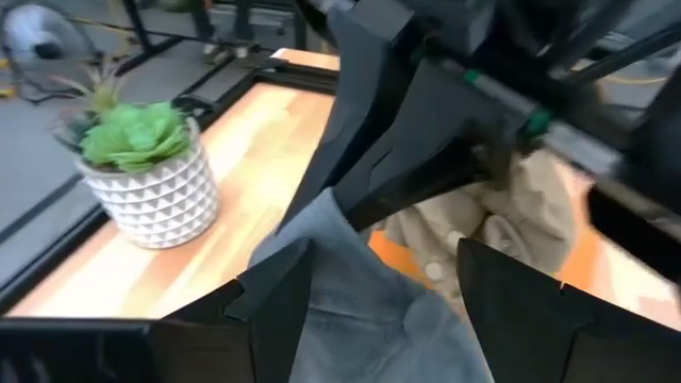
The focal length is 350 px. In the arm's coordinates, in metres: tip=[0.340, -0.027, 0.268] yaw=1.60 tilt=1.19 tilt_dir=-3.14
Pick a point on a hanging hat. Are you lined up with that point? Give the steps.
Hanging hat: pixel (362, 293)
Spot straight below the gripper: (369, 279)
Offset right in the picture ≈ -0.001 m
Offset up in the picture ≈ 0.000 m
Picture right, in the arm's axes = (cos(yaw), sin(yaw)) = (cos(1.60), sin(1.60)) = (-0.029, 1.000)
Picture up, in the arm's axes = (-sin(yaw), cos(yaw)) = (-1.000, -0.029)
Move = offset right × picture right + offset up × picture up = -0.001 × (-0.029, 1.000) + 0.000 × (-1.000, -0.029) = (0.000, -0.001) m
Target = tip + move = (0.340, -0.027) + (0.000, -0.001) = (0.340, -0.028) m
Length of the move = √(0.000² + (-0.001)²) = 0.001 m
Lined up (within 0.02 m)? 0.001 < 0.02, so yes
